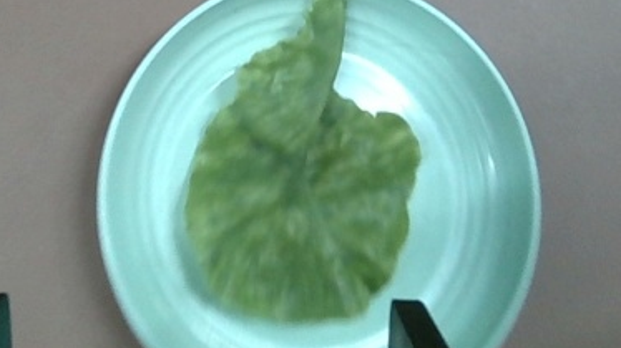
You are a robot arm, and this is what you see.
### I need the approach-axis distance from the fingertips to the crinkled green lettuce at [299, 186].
Roughly 0.12m.

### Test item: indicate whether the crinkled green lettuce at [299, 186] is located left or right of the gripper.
Right!

